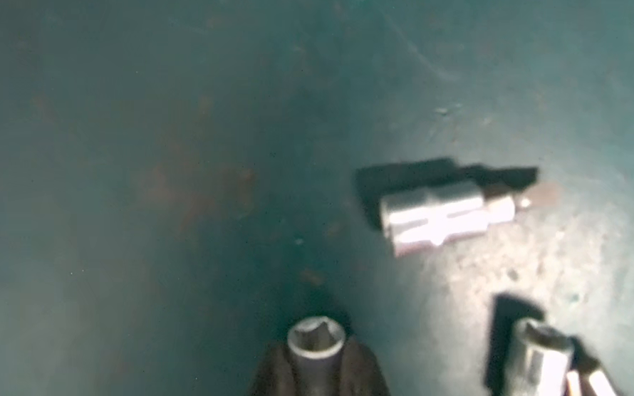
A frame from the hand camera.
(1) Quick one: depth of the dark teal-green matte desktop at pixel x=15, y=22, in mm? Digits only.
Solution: 86
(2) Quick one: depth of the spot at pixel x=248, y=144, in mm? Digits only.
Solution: 92
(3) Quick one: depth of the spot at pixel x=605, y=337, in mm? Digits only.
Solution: 103
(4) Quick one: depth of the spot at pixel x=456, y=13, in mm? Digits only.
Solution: 85
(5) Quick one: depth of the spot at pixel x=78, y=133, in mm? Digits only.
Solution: 92
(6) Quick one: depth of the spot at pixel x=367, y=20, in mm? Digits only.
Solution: 85
